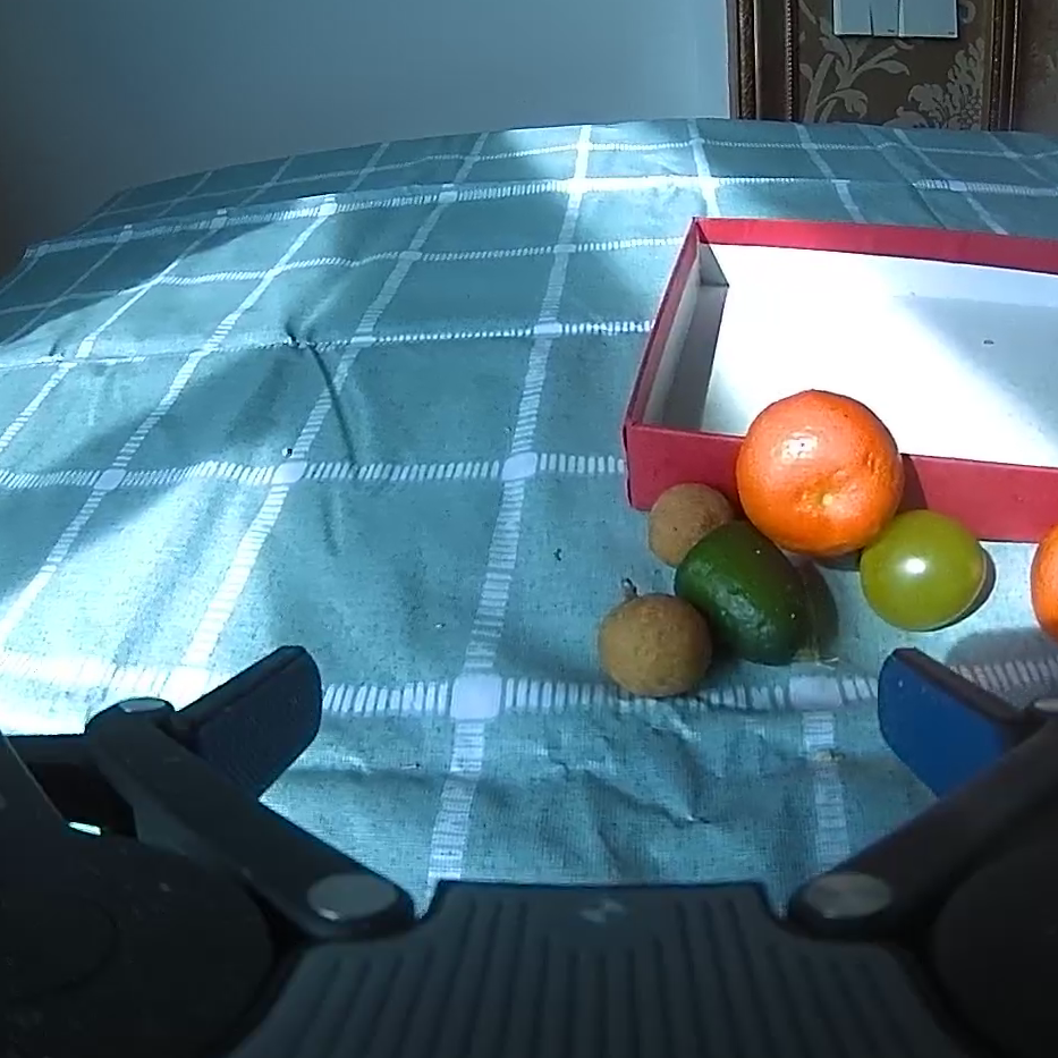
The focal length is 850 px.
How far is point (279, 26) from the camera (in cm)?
79.0
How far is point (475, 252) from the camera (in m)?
0.477
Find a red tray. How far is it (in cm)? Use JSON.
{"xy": [1020, 505], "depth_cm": 23.8}
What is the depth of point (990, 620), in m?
0.227
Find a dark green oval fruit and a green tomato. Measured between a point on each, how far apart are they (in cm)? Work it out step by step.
Dark green oval fruit: pixel (743, 591), depth ≈ 21.4 cm
Green tomato: pixel (921, 569), depth ≈ 21.4 cm
Difference across the image ≈ 4.9 cm
Depth difference = 21.4 - 21.4 = 0.0 cm
Straight-line distance = √(difference across the image² + depth difference²) = √(4.9² + 0.0²) = 4.9 cm
